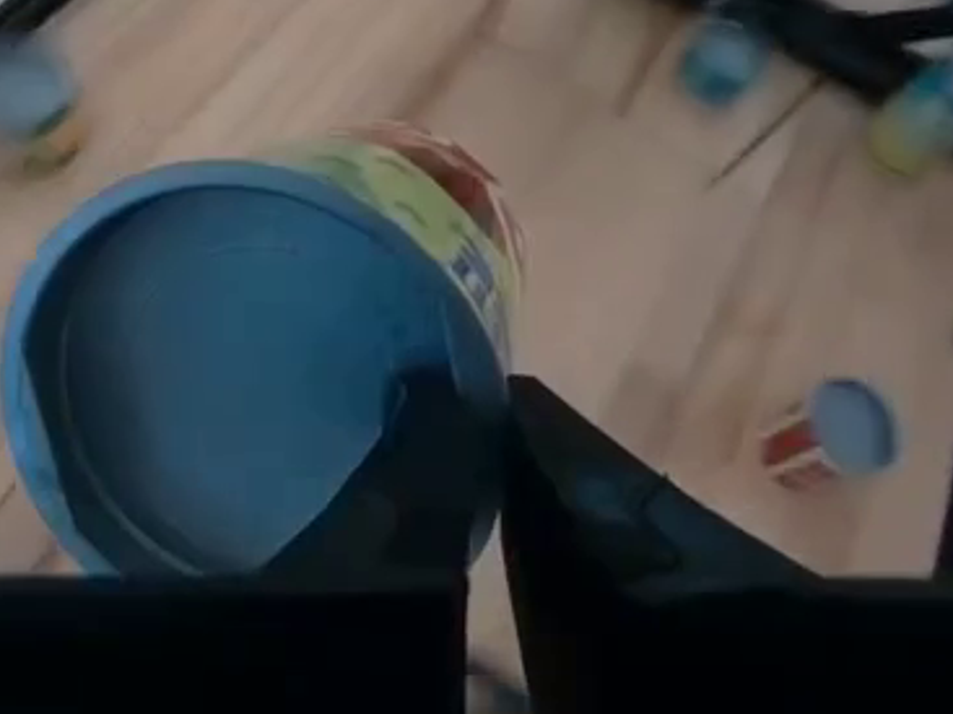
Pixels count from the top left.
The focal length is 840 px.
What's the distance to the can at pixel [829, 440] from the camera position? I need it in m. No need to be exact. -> Roughly 0.52 m from the viewpoint.
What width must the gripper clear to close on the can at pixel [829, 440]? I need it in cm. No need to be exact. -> Looks like 6 cm.
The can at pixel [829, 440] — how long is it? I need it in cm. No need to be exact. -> around 8 cm
